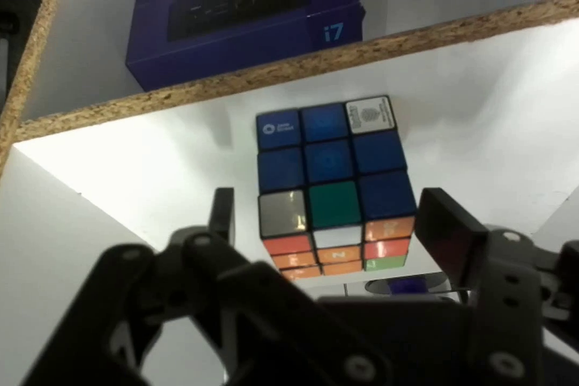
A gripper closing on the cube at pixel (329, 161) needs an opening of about 0.02 m.
